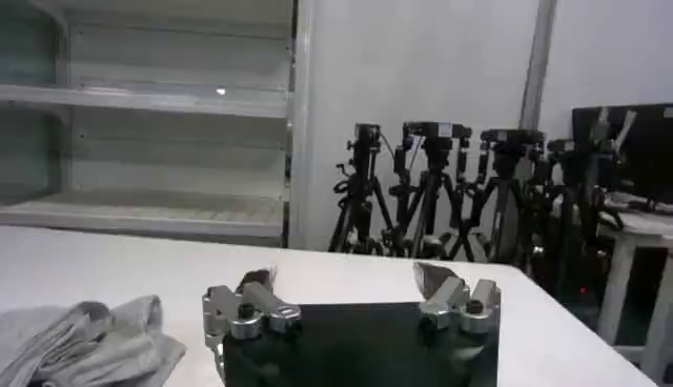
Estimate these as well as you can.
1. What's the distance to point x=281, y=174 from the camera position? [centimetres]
142
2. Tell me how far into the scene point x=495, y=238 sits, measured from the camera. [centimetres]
122
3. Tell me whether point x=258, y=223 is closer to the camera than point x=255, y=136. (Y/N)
Y.
